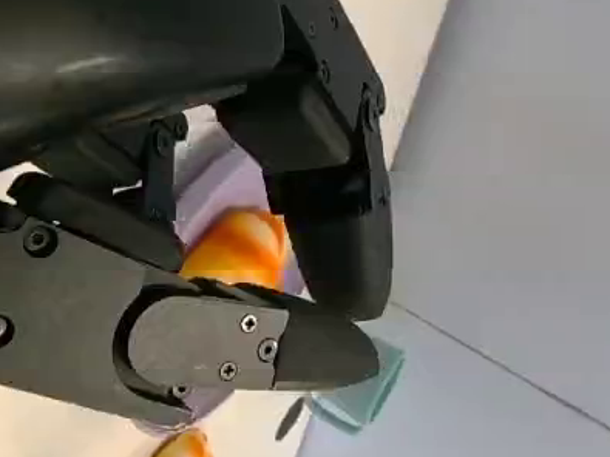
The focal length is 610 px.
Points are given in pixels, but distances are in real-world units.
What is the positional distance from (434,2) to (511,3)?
0.072m

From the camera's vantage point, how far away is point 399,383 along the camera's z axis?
2.346 feet

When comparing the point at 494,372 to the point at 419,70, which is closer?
the point at 419,70

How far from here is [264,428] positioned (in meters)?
0.646

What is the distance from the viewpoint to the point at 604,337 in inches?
22.13

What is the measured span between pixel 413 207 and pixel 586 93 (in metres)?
0.198

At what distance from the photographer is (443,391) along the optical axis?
68.1cm

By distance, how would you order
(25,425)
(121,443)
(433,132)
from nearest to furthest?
1. (25,425)
2. (121,443)
3. (433,132)

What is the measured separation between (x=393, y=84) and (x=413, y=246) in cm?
20.2

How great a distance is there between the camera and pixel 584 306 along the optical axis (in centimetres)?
56.5

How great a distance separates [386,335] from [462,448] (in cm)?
15.1

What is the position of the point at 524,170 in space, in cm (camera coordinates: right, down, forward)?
(20.1, -5.3, 56.2)

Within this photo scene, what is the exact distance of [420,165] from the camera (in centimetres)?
62.0

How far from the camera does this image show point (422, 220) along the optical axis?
0.636 metres

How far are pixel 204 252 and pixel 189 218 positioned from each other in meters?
0.044

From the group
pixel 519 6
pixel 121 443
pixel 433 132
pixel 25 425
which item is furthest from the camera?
pixel 433 132

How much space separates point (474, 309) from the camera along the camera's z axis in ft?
2.068

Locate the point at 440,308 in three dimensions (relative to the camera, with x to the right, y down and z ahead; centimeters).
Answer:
(14.4, 8.5, 65.3)

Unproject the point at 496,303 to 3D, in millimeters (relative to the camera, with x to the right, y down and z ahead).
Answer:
(192, 75, 615)

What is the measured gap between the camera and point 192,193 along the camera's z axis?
0.288 m

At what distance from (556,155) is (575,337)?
0.175 m

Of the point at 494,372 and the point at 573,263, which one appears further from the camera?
the point at 494,372
